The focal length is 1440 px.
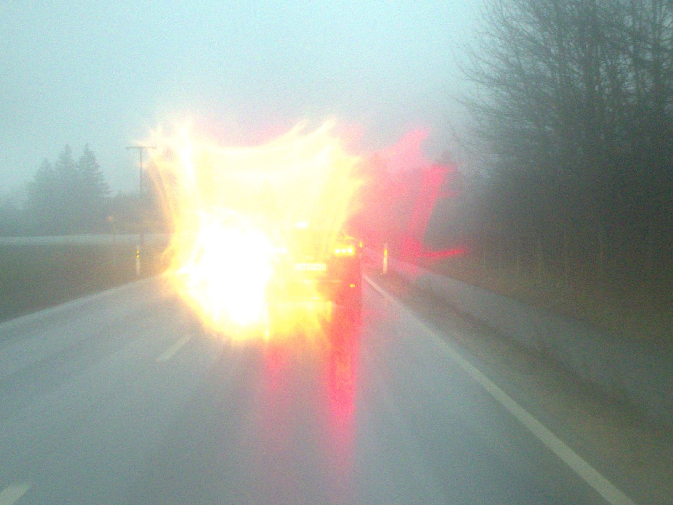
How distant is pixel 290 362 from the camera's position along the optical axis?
926 inches

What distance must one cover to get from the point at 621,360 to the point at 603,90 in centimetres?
2268

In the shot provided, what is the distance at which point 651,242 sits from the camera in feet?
117

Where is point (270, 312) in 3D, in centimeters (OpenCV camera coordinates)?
(-108, 98, 2345)

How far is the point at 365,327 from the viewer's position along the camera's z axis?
23.4m

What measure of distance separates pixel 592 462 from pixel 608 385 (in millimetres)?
5389

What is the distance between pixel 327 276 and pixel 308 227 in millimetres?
868

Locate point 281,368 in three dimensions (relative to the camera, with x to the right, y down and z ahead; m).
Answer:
(-0.90, 1.87, 23.48)

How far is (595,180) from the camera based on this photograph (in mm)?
36762

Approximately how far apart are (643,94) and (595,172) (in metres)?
5.00

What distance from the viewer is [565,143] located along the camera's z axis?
39207mm

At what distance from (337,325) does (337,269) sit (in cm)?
92

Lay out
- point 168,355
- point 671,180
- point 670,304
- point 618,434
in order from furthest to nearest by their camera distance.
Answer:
point 671,180 > point 670,304 > point 168,355 > point 618,434

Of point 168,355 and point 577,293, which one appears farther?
point 577,293

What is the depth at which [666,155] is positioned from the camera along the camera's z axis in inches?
1255

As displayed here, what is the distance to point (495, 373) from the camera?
49.5 ft

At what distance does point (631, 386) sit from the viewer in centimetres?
1386

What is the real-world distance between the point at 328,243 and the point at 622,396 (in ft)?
31.1

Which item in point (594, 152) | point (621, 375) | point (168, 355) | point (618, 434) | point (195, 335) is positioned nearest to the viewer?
point (618, 434)

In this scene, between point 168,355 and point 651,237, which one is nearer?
point 168,355

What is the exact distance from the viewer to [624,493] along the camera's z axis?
334 inches

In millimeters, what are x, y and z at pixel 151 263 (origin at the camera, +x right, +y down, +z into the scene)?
(-6468, 369, 50406)

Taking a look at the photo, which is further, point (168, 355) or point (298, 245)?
point (298, 245)
